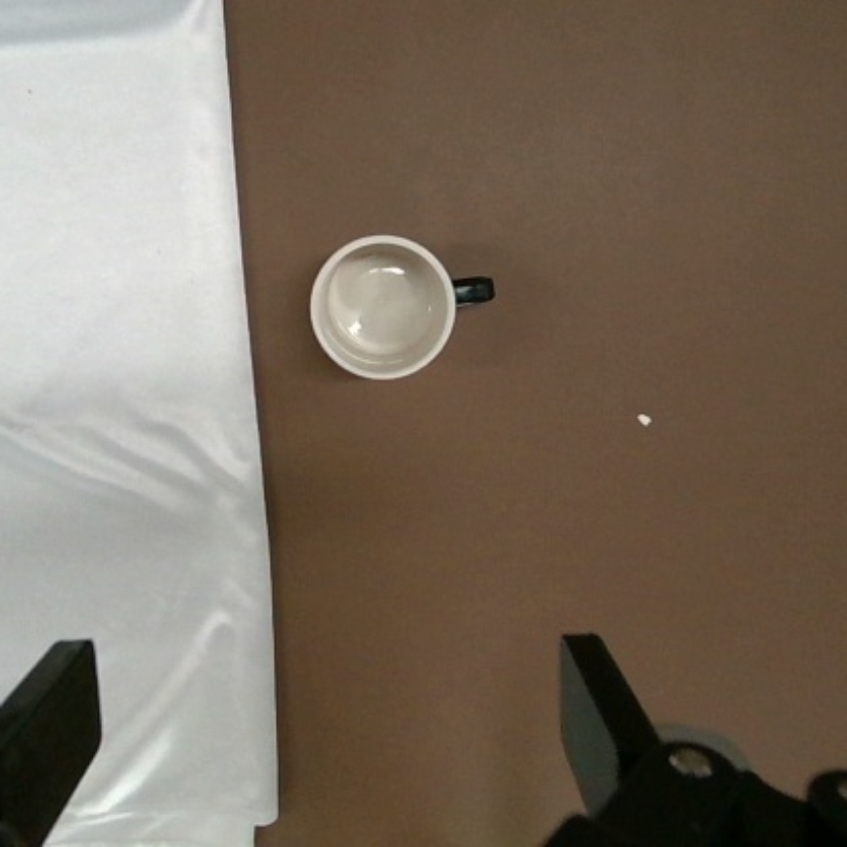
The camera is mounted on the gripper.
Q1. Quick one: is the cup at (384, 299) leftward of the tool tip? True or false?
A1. False

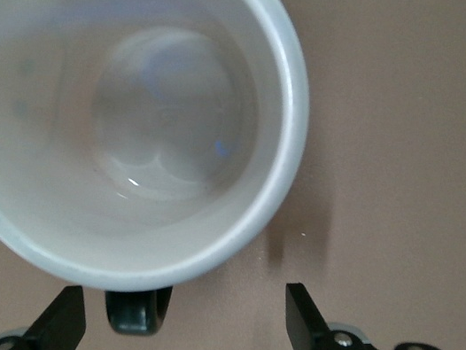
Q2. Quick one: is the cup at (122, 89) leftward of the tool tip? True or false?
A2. True

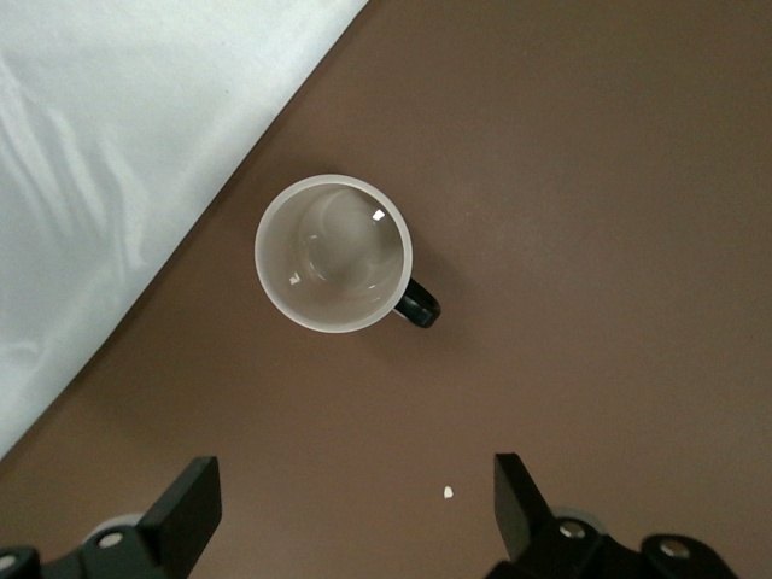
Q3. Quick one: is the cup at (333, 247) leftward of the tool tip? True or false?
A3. True

